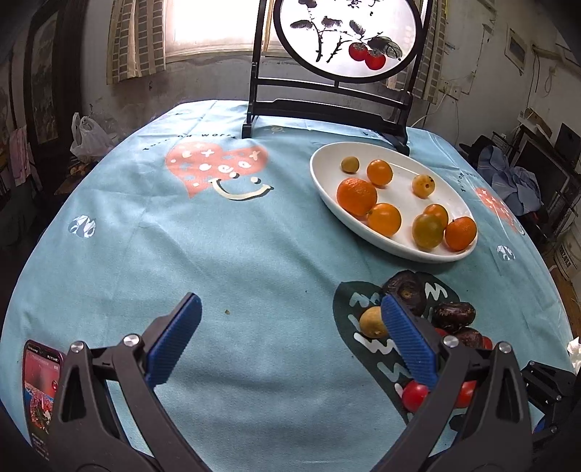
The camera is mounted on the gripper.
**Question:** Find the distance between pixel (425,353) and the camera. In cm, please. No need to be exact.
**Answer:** 6 centimetres

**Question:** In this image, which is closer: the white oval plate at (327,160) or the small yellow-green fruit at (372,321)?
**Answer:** the small yellow-green fruit

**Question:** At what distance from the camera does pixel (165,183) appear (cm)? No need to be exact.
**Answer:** 25 centimetres

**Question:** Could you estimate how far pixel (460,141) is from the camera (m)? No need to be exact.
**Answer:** 1.02 metres

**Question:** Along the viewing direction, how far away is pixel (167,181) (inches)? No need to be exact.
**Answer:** 10 inches

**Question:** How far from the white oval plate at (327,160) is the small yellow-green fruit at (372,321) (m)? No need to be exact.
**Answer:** 0.24 metres

